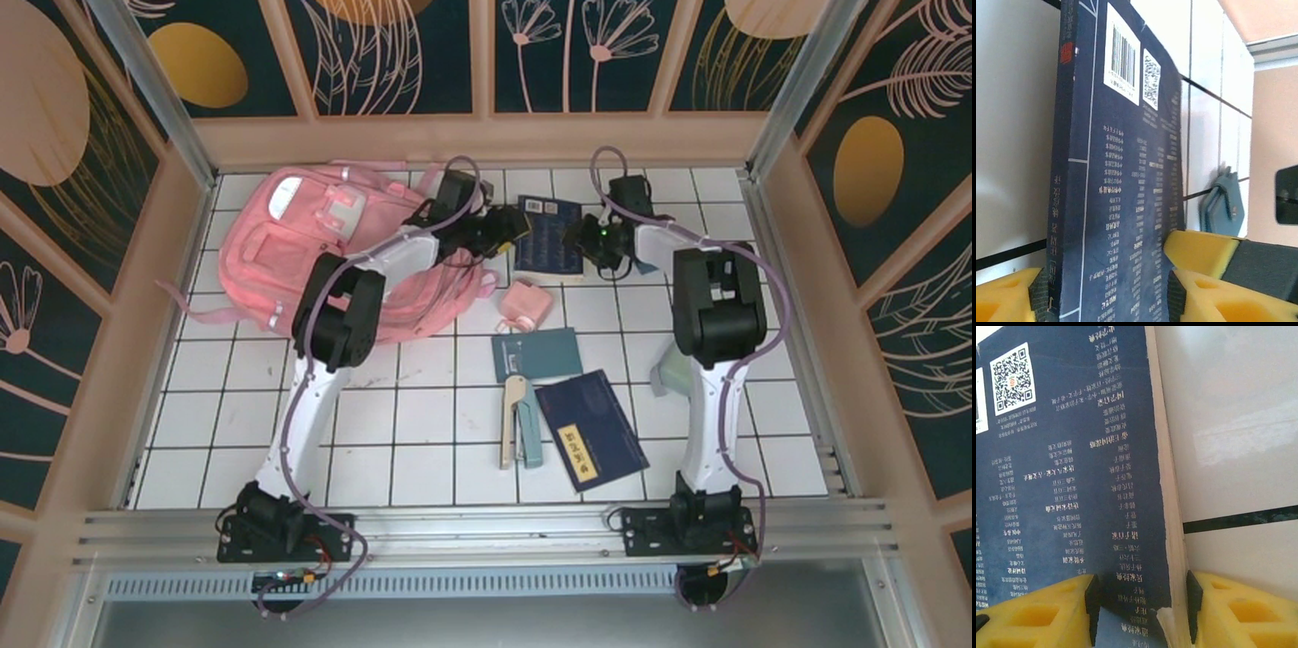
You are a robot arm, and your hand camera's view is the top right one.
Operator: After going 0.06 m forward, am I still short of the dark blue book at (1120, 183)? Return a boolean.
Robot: False
